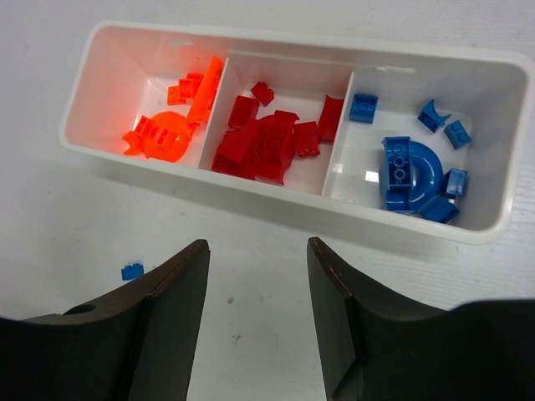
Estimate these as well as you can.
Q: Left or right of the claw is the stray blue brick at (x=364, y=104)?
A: Right for the stray blue brick at (x=364, y=104).
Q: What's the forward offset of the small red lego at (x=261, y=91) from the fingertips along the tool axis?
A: Still 14.4 centimetres.
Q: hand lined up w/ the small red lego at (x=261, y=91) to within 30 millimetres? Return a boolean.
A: True
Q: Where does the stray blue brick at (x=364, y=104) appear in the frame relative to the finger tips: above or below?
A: In the frame, the stray blue brick at (x=364, y=104) is above the finger tips.
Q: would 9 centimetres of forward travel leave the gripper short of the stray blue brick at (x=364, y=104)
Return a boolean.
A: True
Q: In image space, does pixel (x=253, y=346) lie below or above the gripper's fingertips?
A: Pixel (x=253, y=346) appears below the gripper's fingertips in the image.
